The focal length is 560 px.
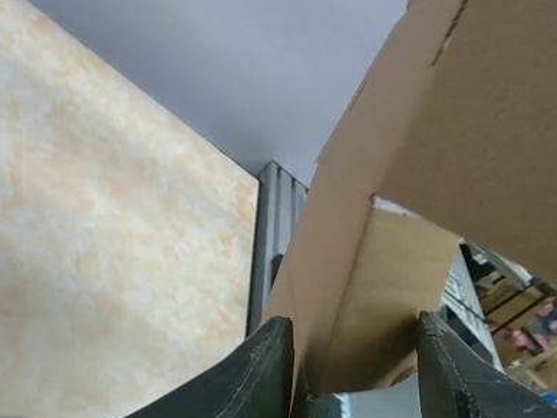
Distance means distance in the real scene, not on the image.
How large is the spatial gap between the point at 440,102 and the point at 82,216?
460 millimetres

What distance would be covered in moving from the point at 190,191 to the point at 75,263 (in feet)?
0.692

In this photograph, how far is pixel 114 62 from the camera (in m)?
0.784

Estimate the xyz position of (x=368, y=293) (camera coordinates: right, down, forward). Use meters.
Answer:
(0.022, 0.021, 0.134)

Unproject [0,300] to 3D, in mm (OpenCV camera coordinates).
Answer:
(-193, 65, 413)

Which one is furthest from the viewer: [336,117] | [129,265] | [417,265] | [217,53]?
[336,117]

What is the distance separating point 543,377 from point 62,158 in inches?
140.87

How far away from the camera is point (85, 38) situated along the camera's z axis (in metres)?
0.766

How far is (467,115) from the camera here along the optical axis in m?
0.110

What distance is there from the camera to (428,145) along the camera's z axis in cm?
11.5

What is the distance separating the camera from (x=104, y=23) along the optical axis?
0.757 m

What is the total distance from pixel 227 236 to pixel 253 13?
0.969 feet

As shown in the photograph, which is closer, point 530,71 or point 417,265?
point 530,71

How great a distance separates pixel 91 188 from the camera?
0.556 meters

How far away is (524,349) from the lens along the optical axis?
130.17 inches

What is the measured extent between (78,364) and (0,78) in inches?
11.72

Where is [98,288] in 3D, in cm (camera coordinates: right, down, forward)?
(-14.8, 6.6, 48.2)

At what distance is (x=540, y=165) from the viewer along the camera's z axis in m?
0.097

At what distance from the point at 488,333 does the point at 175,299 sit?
2.556 ft

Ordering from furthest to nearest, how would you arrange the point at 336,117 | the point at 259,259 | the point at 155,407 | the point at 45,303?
the point at 336,117 → the point at 259,259 → the point at 45,303 → the point at 155,407

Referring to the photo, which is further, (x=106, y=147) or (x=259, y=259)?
(x=259, y=259)

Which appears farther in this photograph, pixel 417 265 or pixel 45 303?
pixel 45 303

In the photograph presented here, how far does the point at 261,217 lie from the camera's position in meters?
0.763
